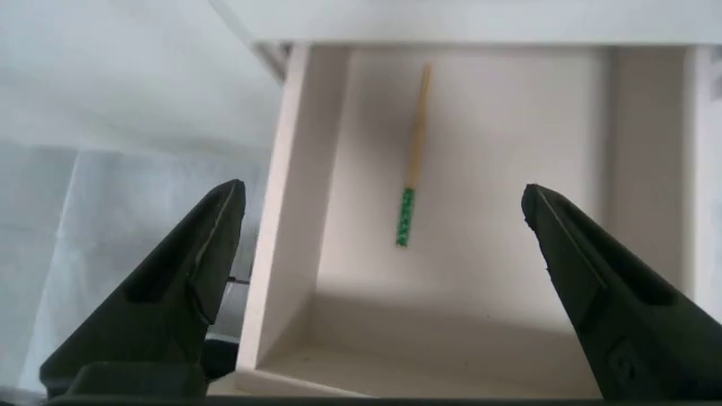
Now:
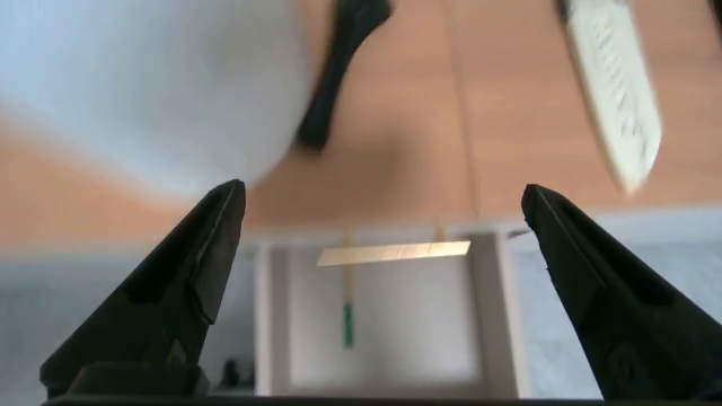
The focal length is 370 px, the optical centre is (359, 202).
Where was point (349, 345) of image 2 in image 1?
[402, 244]
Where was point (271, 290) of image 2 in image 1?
[301, 110]
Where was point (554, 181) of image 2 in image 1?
out of view
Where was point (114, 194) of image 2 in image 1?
out of view
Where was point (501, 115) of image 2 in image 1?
out of view
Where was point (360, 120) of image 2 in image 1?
out of view
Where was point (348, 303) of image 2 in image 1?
[408, 189]
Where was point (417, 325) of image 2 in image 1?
[506, 236]
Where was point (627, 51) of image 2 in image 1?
out of view
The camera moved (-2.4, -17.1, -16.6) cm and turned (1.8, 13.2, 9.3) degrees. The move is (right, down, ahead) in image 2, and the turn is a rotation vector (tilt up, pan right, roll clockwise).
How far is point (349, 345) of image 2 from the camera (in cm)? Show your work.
Same point in image 1: (402, 244)
Lens distortion: small
With the camera's turn undone = (402, 244) rotated by (-1.8, -13.2, -9.3) degrees = (324, 255)
Shift in y = 255 − 345 = -90 px
Pixels from centre = 255 − 202 = 53 px
Depth = (focal length × move down − pixels from centre × move ahead) ÷ shift = (370 × (-17.1) − 53 × (-16.6)) ÷ (-90) = (-6327 − (-879.8)) ÷ (-90) = -5447.2 ÷ (-90) = 60.5 cm
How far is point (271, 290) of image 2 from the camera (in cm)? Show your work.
Same point in image 1: (301, 110)
Lens distortion: small
With the camera's turn undone = (301, 110) rotated by (-1.8, -13.2, -9.3) degrees = (195, 135)
Shift in y = 135 − 290 = -155 px
Pixels from centre = 135 − 202 = -67 px
Depth = (focal length × move down − pixels from centre × move ahead) ÷ shift = (370 × (-17.1) − (-67) × (-16.6)) ÷ (-155) = (-6327 − 1112.2) ÷ (-155) = -7439.2 ÷ (-155) = 48.0 cm
